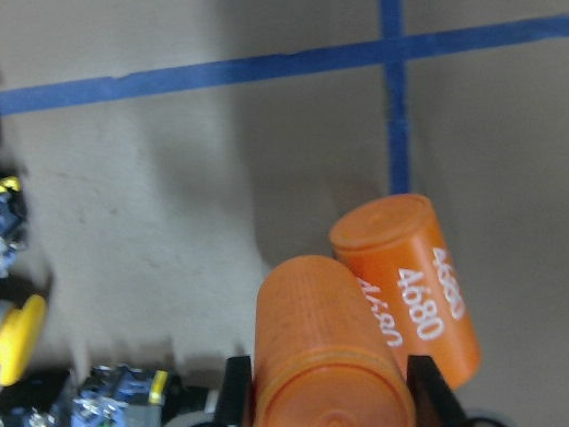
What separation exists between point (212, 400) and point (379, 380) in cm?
13.5

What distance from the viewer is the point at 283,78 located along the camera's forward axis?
0.730 ft

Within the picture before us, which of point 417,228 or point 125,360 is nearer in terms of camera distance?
point 417,228

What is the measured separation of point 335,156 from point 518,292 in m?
0.123

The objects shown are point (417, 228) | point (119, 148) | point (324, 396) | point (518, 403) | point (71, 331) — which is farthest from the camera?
point (518, 403)

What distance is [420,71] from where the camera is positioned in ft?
0.750

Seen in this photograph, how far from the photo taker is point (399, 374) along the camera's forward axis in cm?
14.0

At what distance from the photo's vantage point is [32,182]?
22.4 centimetres

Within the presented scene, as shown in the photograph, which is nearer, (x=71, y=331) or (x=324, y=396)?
(x=324, y=396)

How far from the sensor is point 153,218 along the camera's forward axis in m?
0.234

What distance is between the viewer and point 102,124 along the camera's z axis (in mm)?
220

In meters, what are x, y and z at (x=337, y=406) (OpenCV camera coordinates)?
(0.014, 0.051, 0.134)

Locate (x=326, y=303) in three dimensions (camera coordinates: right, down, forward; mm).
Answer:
(13, 28, 159)

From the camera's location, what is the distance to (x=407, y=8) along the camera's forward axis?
8.67 inches

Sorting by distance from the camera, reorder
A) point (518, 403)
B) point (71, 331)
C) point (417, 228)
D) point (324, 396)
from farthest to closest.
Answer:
1. point (518, 403)
2. point (71, 331)
3. point (417, 228)
4. point (324, 396)

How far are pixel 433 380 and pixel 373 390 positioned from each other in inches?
0.68

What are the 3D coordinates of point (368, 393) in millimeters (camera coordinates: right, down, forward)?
(22, 47, 135)

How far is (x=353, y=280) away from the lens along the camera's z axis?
7.39 inches

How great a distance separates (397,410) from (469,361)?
85mm

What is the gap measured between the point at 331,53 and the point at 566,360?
0.211 meters

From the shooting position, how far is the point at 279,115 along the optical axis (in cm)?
22.7

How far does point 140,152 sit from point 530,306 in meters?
0.212

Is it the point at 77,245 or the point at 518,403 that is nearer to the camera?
the point at 77,245
